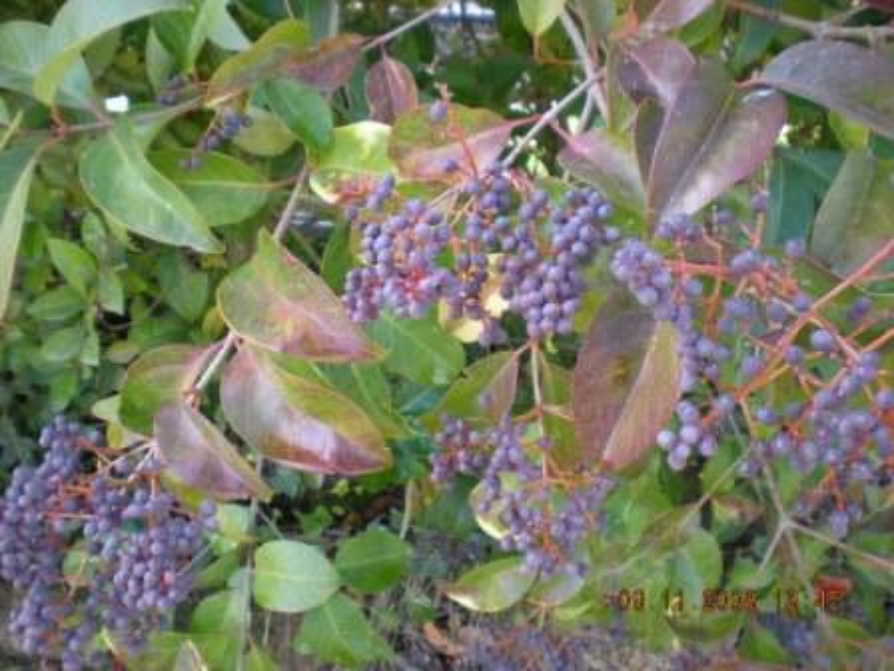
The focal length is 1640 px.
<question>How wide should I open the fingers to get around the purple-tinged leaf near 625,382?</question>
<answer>3.5 cm.</answer>
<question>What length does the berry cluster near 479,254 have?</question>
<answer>9.3 cm.</answer>
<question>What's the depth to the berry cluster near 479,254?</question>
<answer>56.9 cm.</answer>
